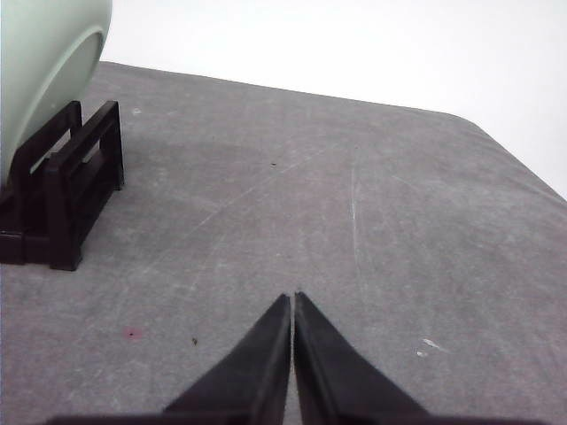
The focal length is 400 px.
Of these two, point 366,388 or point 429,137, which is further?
point 429,137

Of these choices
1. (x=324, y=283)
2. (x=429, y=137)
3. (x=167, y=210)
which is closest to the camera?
(x=324, y=283)

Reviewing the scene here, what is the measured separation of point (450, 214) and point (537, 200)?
0.152 metres

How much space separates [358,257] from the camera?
339 mm

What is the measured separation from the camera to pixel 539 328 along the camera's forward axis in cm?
30.5

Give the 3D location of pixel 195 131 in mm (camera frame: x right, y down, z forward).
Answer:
(-118, -99, 493)

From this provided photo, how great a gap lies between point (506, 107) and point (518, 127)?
0.052 meters

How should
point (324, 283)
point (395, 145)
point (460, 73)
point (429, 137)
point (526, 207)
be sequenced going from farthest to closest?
point (460, 73)
point (429, 137)
point (395, 145)
point (526, 207)
point (324, 283)

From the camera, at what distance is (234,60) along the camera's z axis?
669 mm

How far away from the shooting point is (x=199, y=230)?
13.08 inches

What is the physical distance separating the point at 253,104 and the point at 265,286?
1.277ft

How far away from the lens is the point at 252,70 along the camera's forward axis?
0.679 meters

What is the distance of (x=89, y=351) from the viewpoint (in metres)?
0.225

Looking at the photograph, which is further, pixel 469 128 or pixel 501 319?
pixel 469 128

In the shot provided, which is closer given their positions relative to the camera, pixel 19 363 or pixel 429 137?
pixel 19 363

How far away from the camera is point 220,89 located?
640 mm

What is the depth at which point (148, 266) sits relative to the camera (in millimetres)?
288

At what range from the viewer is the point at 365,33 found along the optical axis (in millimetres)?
656

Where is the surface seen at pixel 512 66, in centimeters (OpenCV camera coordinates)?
(38.1, -25.0, 69.4)

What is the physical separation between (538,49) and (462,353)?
63.0cm

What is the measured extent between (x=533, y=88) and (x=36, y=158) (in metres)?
0.776

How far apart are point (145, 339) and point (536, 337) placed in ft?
0.897

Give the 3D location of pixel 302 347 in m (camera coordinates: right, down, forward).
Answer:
(0.003, 0.034, 0.100)
